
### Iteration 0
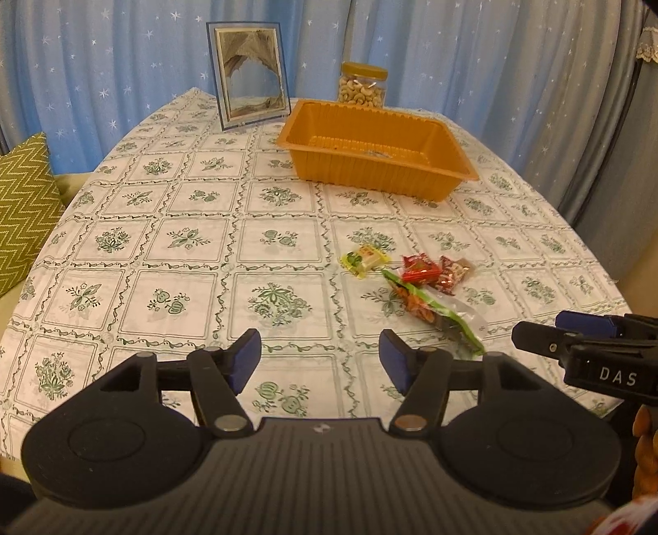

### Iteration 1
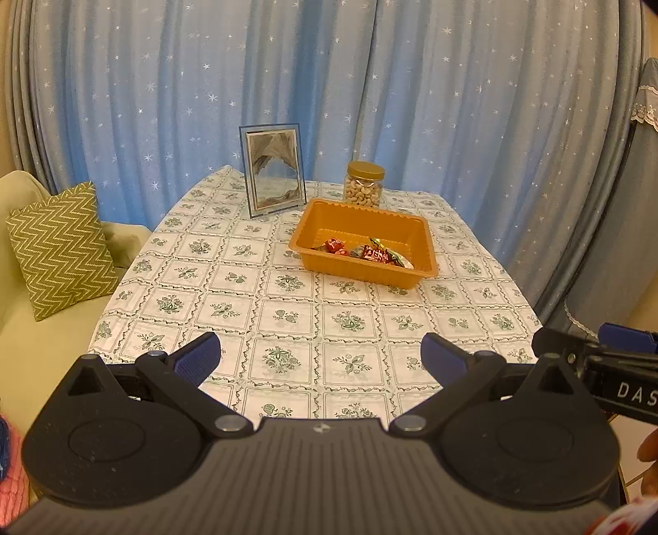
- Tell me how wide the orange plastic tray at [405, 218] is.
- 276 mm
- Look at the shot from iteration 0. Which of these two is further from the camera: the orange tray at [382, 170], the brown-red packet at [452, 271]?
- the orange tray
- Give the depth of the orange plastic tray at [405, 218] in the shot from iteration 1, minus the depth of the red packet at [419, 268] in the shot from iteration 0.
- 389 mm
